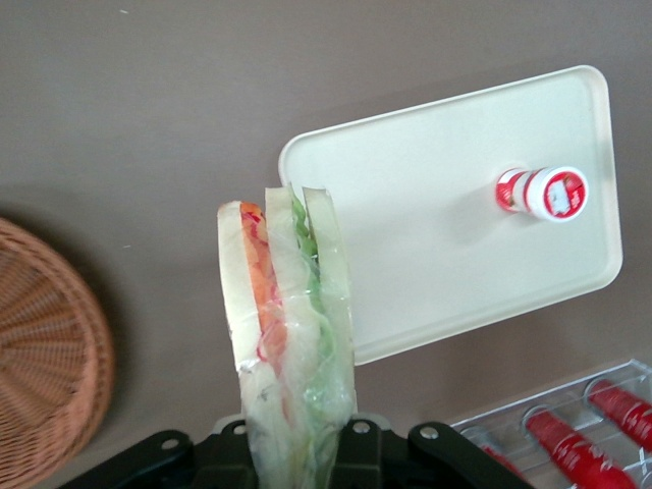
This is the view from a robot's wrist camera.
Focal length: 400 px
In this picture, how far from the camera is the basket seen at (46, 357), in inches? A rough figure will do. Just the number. 16
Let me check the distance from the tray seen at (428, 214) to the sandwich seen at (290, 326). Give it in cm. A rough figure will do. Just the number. 34
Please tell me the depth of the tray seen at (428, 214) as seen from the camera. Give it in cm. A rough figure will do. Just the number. 44
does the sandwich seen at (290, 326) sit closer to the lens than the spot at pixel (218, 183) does Yes.
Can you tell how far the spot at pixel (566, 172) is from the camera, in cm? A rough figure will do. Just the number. 37
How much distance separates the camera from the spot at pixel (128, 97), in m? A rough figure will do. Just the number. 0.38
